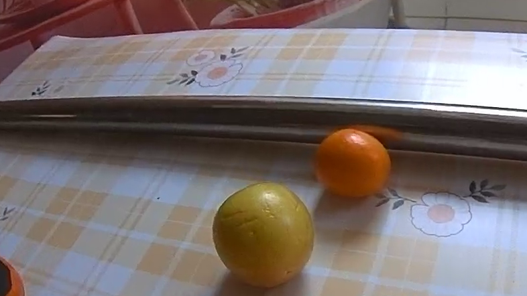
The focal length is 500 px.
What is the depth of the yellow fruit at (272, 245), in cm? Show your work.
Actual size ≈ 4.5 cm
Endpoints: (233, 194), (296, 275)
Size in pixels = √((296 − 233)² + (275 − 194)²) = 103 px
Distance from the camera = focal length × actual size / size in pixels = 500 × 4.5 / 103 = 21.8 cm
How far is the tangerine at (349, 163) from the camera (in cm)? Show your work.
Actual size ≈ 3.9 cm
Endpoints: (314, 163), (390, 163)
Size in pixels = 390 − 314 = 76 px
Distance from the camera = focal length × actual size / size in pixels = 500 × 3.9 / 76 = 25.7 cm
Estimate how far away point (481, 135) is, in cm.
24.9
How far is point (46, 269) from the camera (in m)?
0.284
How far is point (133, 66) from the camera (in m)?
0.446
